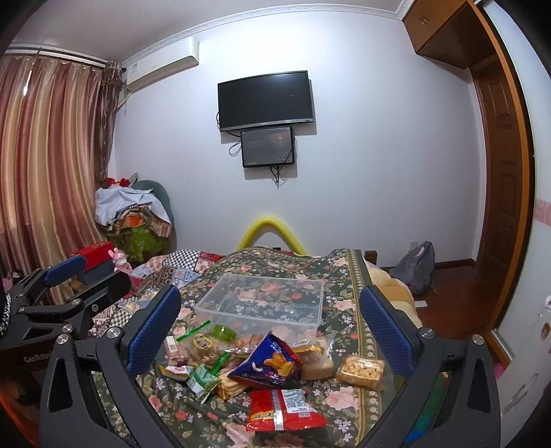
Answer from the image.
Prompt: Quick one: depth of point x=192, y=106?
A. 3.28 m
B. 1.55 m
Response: B

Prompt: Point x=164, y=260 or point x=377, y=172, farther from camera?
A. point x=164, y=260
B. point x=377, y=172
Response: B

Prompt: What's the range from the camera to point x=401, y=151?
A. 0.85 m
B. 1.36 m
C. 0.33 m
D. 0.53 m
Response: B

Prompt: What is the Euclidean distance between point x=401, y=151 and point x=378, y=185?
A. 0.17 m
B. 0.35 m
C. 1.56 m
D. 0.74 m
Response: B

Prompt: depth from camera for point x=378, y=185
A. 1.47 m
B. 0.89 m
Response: A

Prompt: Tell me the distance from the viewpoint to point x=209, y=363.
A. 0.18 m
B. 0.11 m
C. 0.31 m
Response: C

